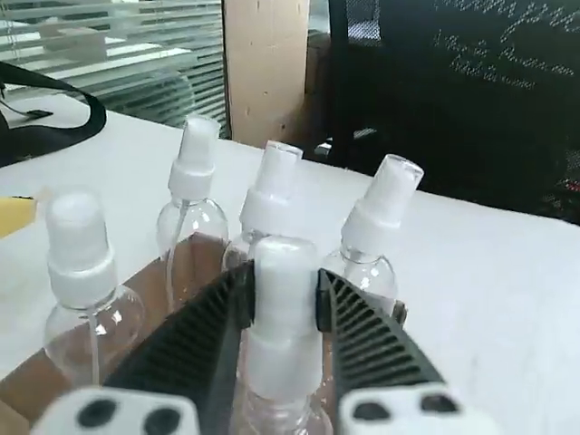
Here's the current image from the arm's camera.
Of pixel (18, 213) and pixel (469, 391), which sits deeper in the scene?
Pixel (469, 391).
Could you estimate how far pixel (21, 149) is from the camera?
0.506 metres.
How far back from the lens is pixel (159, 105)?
1.031 metres.
